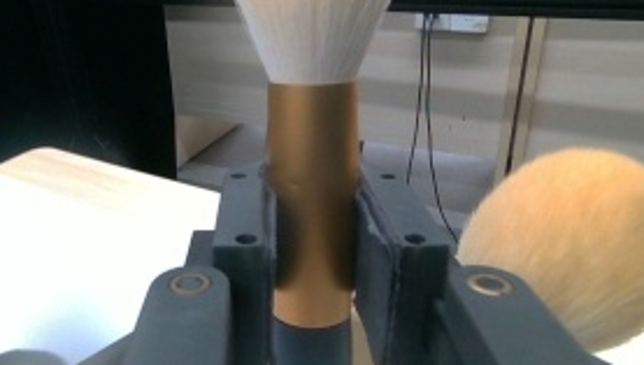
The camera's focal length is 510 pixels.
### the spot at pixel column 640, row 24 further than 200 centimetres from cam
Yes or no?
no

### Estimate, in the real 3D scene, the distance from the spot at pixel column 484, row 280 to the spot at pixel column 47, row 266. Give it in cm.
about 36.9 centimetres

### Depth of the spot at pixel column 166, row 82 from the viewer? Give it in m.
about 1.299 metres

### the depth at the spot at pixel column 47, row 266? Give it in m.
about 0.360 metres

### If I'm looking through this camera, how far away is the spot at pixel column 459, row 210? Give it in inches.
about 60.3 inches

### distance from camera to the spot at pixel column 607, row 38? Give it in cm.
about 116.2 centimetres

